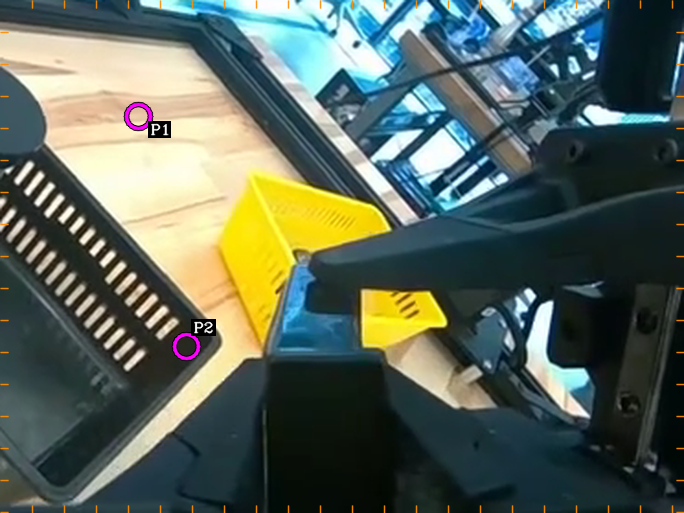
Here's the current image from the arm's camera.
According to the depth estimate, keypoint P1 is 0.432 m from the camera.
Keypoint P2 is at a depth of 0.256 m.
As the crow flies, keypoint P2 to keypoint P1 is 0.242 m.
